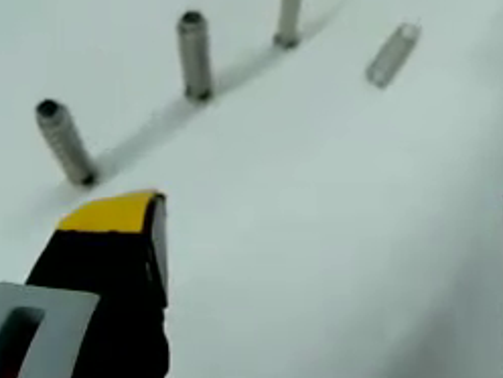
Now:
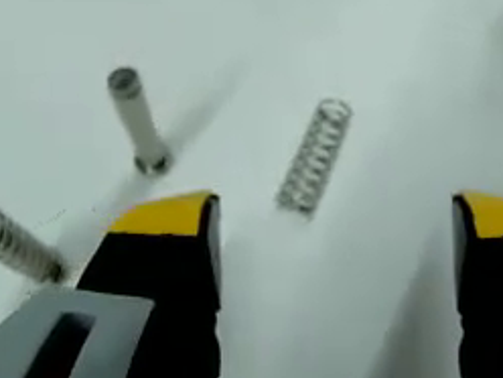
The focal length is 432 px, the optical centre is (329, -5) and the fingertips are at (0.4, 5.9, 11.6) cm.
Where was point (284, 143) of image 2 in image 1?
[372, 47]
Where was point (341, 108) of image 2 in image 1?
[412, 32]
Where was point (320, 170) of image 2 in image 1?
[393, 64]
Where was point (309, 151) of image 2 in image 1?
[388, 51]
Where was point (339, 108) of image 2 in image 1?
[411, 31]
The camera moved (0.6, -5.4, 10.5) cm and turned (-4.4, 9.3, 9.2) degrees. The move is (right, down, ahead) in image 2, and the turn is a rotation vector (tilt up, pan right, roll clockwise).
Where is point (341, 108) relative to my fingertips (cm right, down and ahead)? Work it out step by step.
In image 1: (412, 32)
Lens distortion: small
Without the rotation = (412, 32) rotated by (4.4, -9.3, -9.2) degrees = (343, -9)
Shift in y = -9 - 108 = -117 px
Pixels from centre = -9 - (-5) = -4 px
Depth = (focal length * move down - pixels from centre * move ahead) / shift = (432 * (-5.4) - (-4) * 10.5) / (-117) = (-2332.8 - (-42)) / (-117) = -2290.8 / (-117) = 19.6 cm
Right of the camera = (x - centre x) * depth / focal length = (341 - 329) * 19.6 / 432 = 0.5 cm
Down from the camera = (y - centre y) * depth / focal length = (108 - (-5)) * 19.6 / 432 = 5.1 cm
Offset = (right, down, depth) - fingertips = (0.5, 5.1, 19.6) - (0.4, 5.9, 11.6) = (0.1, -0.8, 8.0) cm
Between the fingers? no
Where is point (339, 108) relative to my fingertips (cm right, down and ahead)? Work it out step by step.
In image 1: (411, 31)
Lens distortion: small
Without the rotation = (411, 31) rotated by (4.4, -9.3, -9.2) degrees = (342, -10)
Shift in y = -10 - 108 = -118 px
Pixels from centre = -10 - (-5) = -5 px
Depth = (focal length * move down - pixels from centre * move ahead) / shift = (432 * (-5.4) - (-5) * 10.5) / (-118) = (-2332.8 - (-52.5)) / (-118) = -2280.3 / (-118) = 19.3 cm
Right of the camera: about 0.5 cm
Down from the camera: about 5.2 cm
Offset = (right, down, depth) - fingertips = (0.5, 5.2, 19.3) - (0.4, 5.9, 11.6) = (0.1, -0.7, 7.7) cm
Between the fingers? no
